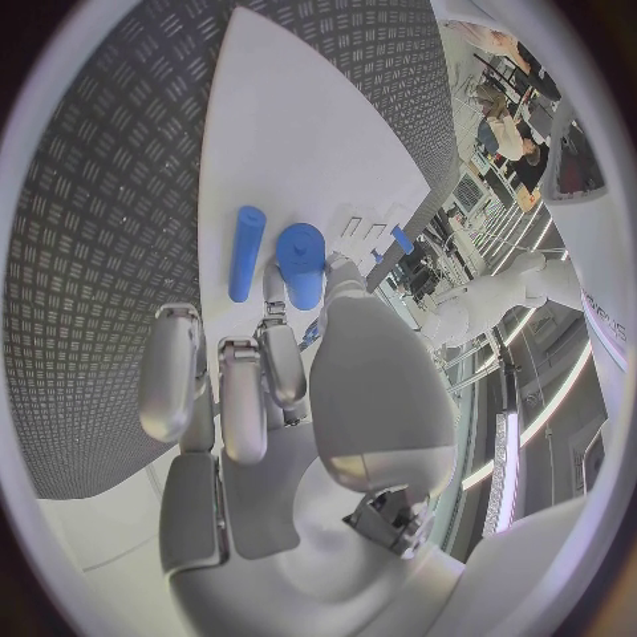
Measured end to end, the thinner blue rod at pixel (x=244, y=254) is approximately 4.9 cm.
